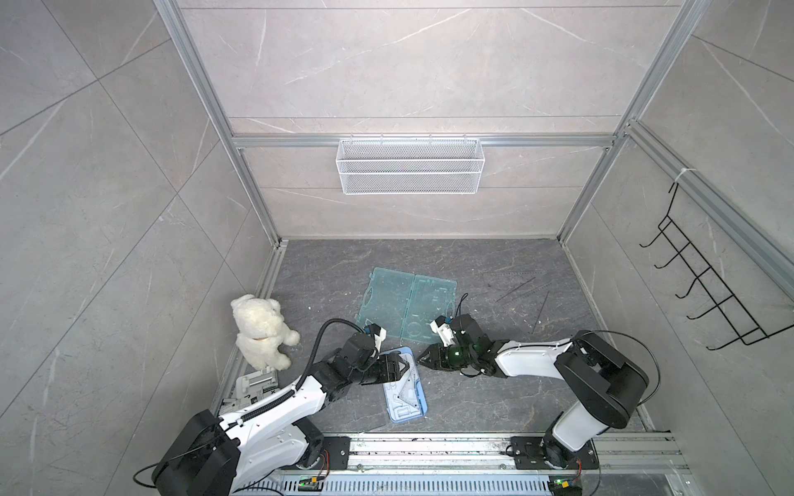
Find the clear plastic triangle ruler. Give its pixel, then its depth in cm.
(524, 304), 104.1 cm
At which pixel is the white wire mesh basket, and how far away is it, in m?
(431, 170), 0.901 m
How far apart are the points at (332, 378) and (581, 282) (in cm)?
100.4
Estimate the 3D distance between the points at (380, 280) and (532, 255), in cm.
60.1
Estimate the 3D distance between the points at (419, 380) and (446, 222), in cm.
62.4
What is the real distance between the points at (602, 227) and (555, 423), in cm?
71.1
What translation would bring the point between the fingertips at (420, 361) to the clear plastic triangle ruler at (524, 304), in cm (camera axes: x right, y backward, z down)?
36.9, -16.8, -14.4
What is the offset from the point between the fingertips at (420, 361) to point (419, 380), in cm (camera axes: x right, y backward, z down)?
-0.4, 1.7, 4.8
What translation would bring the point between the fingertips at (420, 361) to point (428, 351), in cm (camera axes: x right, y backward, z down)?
1.9, 4.4, -4.3
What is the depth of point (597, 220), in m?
1.06
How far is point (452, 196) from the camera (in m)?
1.11
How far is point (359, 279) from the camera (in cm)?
111.2
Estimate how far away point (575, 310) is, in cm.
102.3
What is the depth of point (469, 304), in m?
1.04
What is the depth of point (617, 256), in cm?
97.9
